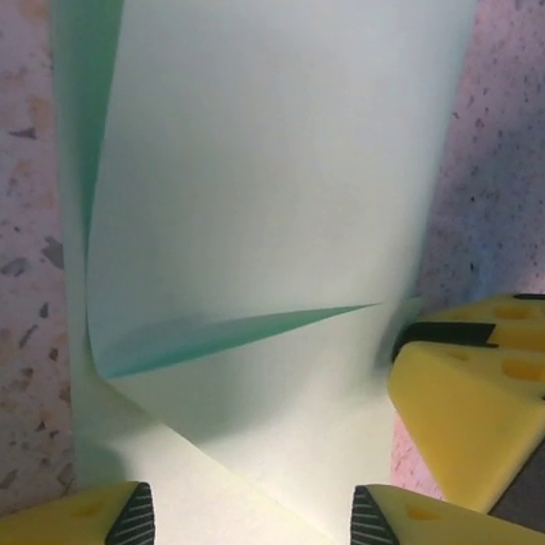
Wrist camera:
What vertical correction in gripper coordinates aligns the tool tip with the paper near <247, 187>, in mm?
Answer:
Up: 50 mm
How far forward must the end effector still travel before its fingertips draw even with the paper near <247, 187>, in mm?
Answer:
25 mm
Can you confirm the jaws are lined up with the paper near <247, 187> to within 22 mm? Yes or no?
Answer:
No
